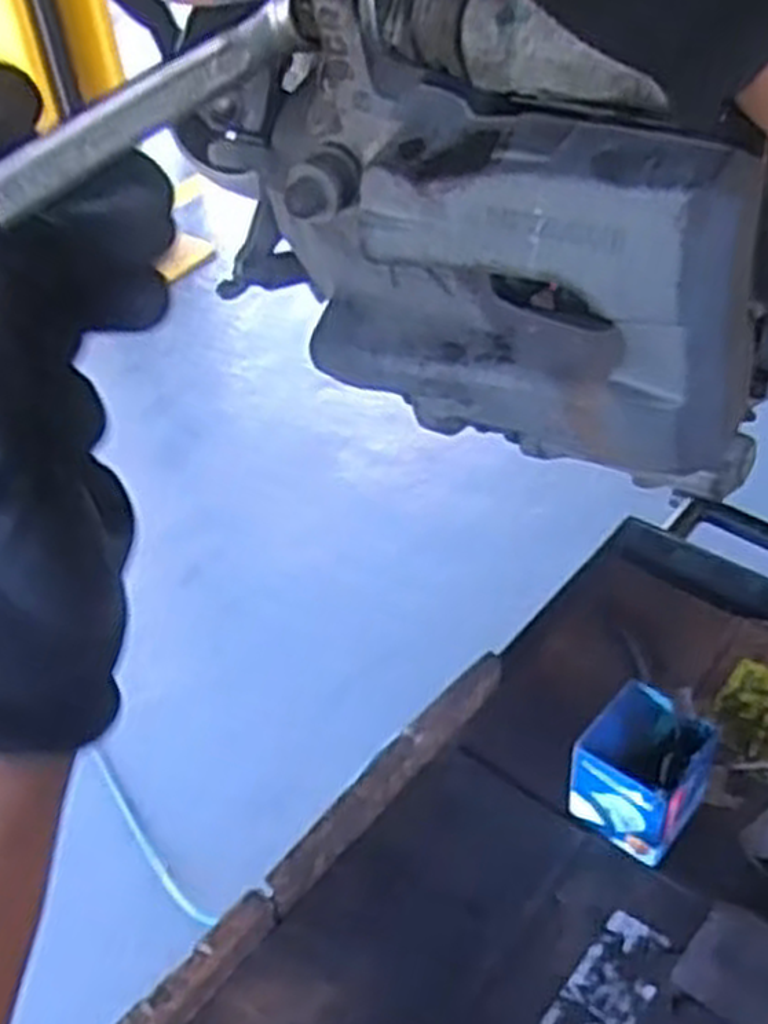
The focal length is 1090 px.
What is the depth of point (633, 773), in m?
0.743
